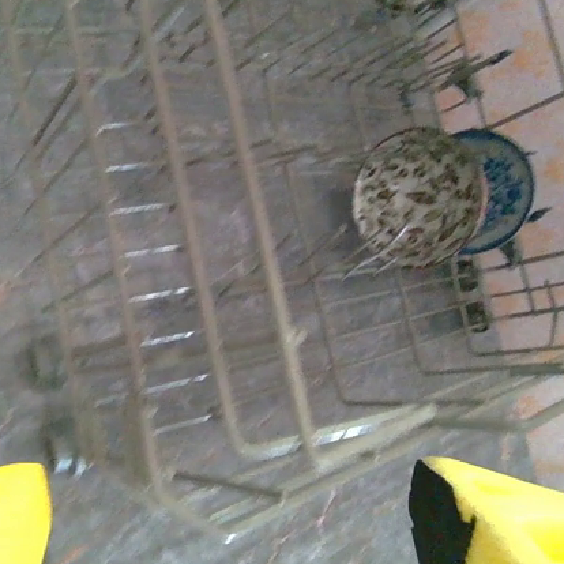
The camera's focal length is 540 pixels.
With the gripper as reference, the brown floral ceramic bowl at (420,199) sits to the right.
Looking through the camera, the brown floral ceramic bowl at (420,199) is about 19 inches away.
